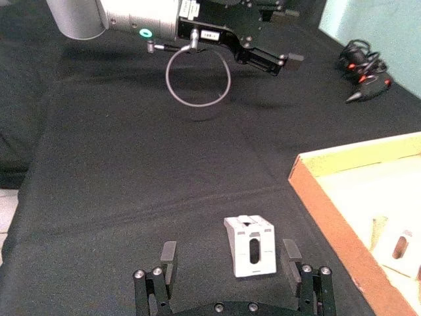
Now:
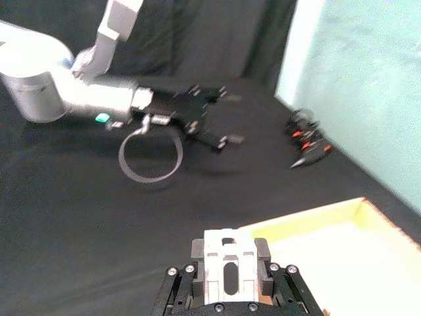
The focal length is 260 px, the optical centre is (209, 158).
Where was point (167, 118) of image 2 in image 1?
[217, 33]
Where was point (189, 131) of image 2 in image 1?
[244, 47]
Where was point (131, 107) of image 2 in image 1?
[179, 17]
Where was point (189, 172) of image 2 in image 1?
[235, 104]
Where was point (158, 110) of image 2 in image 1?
[208, 23]
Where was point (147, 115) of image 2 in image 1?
[197, 30]
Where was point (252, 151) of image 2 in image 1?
[302, 84]
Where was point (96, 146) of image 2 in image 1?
[135, 76]
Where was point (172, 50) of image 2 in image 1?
out of view
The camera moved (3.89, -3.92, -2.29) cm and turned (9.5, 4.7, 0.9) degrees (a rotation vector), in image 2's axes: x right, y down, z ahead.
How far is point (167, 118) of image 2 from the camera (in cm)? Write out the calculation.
In image 1: (217, 33)
Lens distortion: small
Without the rotation = (217, 33) rotated by (-9.5, -4.7, -0.9) degrees = (194, 83)
Shift in y = 83 - 118 = -35 px
Pixels from centre = 83 - 158 = -75 px
Depth = (focal length * move down - pixels from centre * move ahead) / shift = (260 * (-3.92) - (-75) * (-2.29)) / (-35) = (-1019.2 - 171.75) / (-35) = -1190.95 / (-35) = 34.0 cm
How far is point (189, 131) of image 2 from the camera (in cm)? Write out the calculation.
In image 1: (244, 47)
Lens distortion: small
Without the rotation = (244, 47) rotated by (-9.5, -4.7, -0.9) degrees = (220, 95)
Shift in y = 95 - 131 = -36 px
Pixels from centre = 95 - 158 = -63 px
Depth = (focal length * move down - pixels from centre * move ahead) / shift = (260 * (-3.92) - (-63) * (-2.29)) / (-36) = (-1019.2 - 144.27) / (-36) = -1163.47 / (-36) = 32.3 cm
